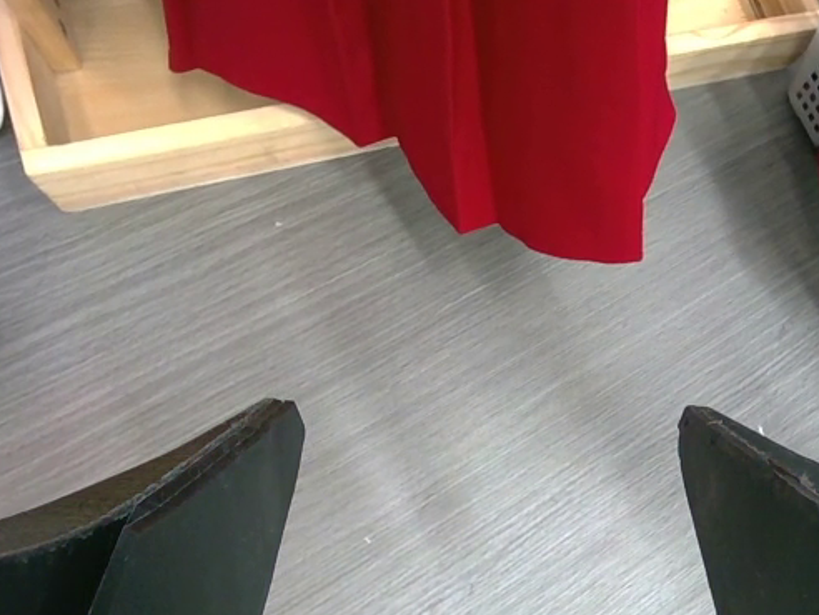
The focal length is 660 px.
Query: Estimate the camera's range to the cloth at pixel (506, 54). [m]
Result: Looks like 0.258 m.
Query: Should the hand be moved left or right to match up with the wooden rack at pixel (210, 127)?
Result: Left.
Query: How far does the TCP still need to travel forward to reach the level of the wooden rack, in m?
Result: Roughly 0.259 m ahead of the tips.
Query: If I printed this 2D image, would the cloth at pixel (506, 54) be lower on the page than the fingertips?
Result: No.
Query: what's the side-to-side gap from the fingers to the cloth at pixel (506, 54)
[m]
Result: 0.006 m to the right or so.
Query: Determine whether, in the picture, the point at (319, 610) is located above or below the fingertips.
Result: In the picture, the point at (319, 610) is below the fingertips.
